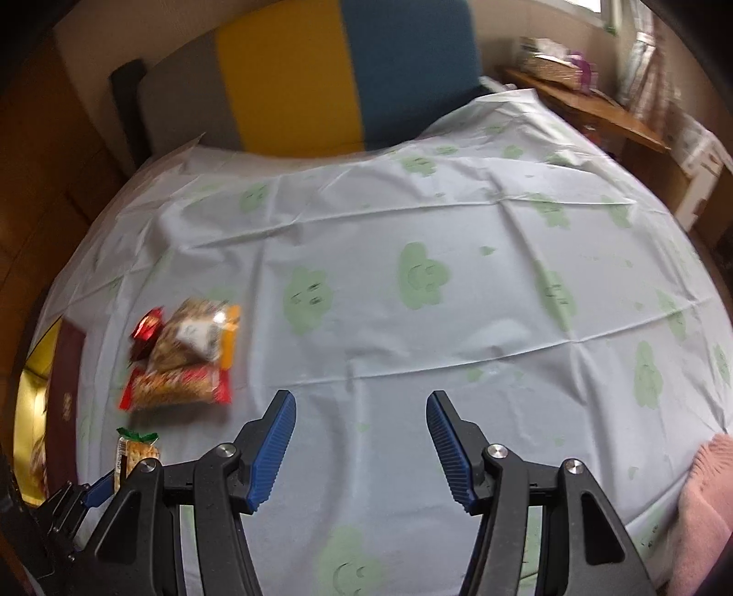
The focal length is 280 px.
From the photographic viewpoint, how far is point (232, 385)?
0.204m

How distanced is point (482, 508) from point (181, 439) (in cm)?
22.5

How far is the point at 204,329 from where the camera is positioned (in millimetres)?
190

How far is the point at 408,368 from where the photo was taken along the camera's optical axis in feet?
0.635

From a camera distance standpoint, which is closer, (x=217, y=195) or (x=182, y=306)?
(x=182, y=306)

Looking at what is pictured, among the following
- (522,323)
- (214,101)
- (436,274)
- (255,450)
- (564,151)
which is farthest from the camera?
(214,101)

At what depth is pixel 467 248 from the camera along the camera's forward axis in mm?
237

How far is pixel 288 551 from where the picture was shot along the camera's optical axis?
0.136 metres

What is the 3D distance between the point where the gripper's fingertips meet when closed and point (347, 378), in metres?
0.068

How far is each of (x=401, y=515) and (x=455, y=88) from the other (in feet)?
3.010

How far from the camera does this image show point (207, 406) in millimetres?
197

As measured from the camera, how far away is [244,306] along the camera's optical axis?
24.1 cm

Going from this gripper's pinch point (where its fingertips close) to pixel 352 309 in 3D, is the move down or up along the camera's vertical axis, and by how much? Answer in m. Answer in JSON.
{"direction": "up", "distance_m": 0.045}

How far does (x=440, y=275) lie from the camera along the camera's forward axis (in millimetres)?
227

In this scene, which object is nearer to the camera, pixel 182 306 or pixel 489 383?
pixel 489 383

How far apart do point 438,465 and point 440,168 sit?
0.319 metres

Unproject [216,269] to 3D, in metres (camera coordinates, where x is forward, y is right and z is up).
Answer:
(0.269, -0.153, 0.054)

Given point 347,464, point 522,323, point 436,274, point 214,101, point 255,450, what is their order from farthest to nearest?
point 214,101 → point 436,274 → point 522,323 → point 347,464 → point 255,450

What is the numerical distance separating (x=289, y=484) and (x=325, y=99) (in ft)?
2.838

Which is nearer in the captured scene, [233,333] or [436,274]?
[233,333]

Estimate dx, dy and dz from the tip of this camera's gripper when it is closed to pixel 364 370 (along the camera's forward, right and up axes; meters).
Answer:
(0.069, 0.002, 0.001)

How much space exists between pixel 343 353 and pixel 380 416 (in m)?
0.054

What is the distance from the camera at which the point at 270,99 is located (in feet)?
1.984

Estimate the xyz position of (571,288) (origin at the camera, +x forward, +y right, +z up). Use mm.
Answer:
(201, 192, 29)

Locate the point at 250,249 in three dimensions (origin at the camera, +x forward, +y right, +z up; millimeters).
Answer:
(275, -116, 74)

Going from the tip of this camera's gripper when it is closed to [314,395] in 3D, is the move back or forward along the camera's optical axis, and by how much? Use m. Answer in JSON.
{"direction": "forward", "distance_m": 0.064}

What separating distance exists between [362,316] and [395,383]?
0.060 meters
